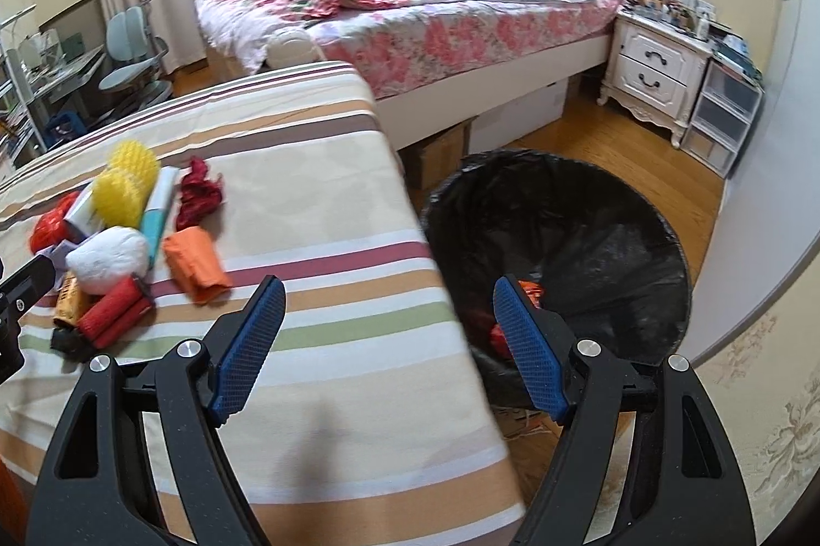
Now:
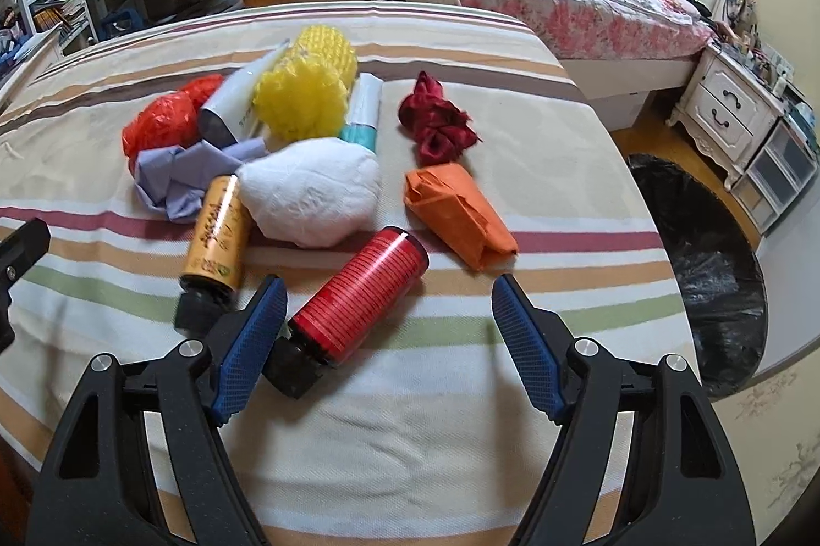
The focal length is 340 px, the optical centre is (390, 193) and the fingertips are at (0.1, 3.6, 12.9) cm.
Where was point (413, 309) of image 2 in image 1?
[143, 334]
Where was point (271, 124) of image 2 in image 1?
[107, 220]
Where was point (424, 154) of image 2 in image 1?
[178, 222]
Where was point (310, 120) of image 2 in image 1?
[120, 215]
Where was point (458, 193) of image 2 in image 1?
[179, 249]
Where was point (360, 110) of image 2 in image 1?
[153, 198]
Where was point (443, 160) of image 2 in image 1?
[186, 225]
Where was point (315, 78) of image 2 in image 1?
[114, 187]
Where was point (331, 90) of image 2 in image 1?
[126, 192]
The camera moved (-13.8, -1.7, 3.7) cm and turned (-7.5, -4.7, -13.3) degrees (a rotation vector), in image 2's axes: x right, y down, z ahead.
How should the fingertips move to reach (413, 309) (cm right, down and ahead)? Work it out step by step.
Same point in image 1: (143, 334)
Lens distortion: too large to triangulate
Depth ≈ 12.5 cm
Right of the camera = (x − centre x) × depth ÷ focal length = (413 − 390) × 12.5 ÷ 340 = 0.8 cm
Down from the camera = (y − centre y) × depth ÷ focal length = (309 − 193) × 12.5 ÷ 340 = 4.3 cm
From the fingertips = (right, down, depth) − fingertips = (0.8, 4.3, 12.5) − (0.1, 3.6, 12.9) = (0.7, 0.7, -0.4) cm
Would the fingertips close on that exact spot? yes
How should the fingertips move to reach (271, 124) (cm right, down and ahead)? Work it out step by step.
Same point in image 1: (107, 220)
Lens distortion: too large to triangulate
Depth ≈ 17.3 cm
Right of the camera ≈ -6.4 cm
Down from the camera ≈ -3.8 cm
From the fingertips = (right, down, depth) − fingertips = (-6.4, -3.8, 17.3) − (0.1, 3.6, 12.9) = (-6.5, -7.4, 4.4) cm
Would the fingertips close on that exact spot? no
